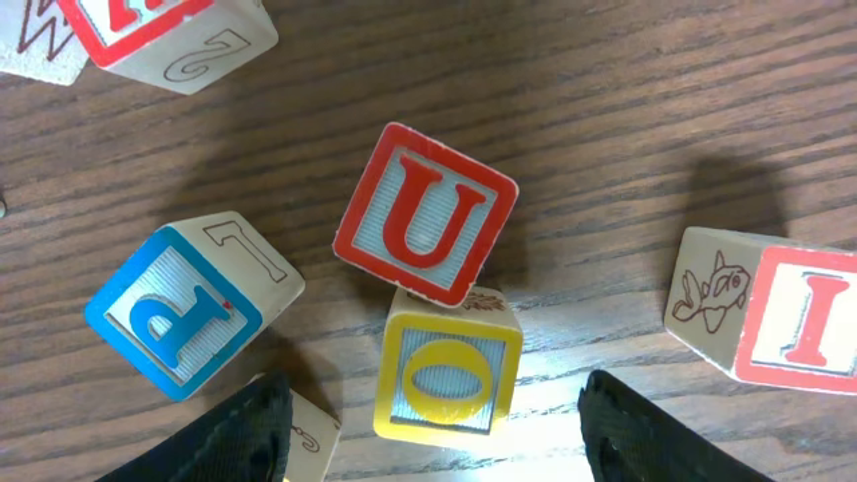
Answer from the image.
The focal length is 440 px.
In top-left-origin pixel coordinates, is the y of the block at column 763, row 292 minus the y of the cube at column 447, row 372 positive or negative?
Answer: negative
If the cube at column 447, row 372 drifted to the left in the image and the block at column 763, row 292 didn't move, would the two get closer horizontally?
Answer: no
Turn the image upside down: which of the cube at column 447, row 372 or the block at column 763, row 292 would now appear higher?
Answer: the cube
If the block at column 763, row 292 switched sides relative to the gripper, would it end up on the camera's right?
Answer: no
